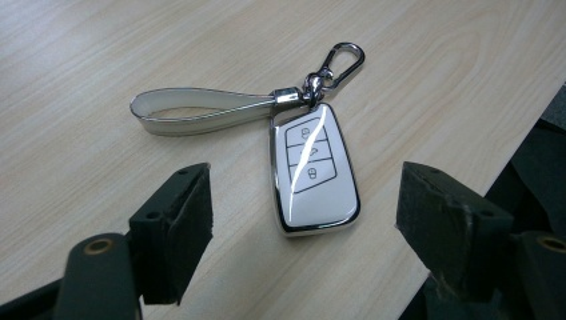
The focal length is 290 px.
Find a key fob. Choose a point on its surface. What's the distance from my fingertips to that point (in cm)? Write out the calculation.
Where the fingertips would meet: pixel (307, 179), depth ≈ 11.4 cm
Key fob: pixel (317, 199), depth ≈ 13.2 cm
Ahead = object depth - fingertip depth = 13.2 - 11.4 = 1.8 cm
Right of the fingertips ≈ 0.6 cm
Down from the fingertips ≈ 1.0 cm
Distance = √(ahead² + right² + down²) = √(1.8² + 0.6² + 1.0²) = 2.1 cm
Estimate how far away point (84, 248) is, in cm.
6.4
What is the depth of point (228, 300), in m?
0.127
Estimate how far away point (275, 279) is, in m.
0.132
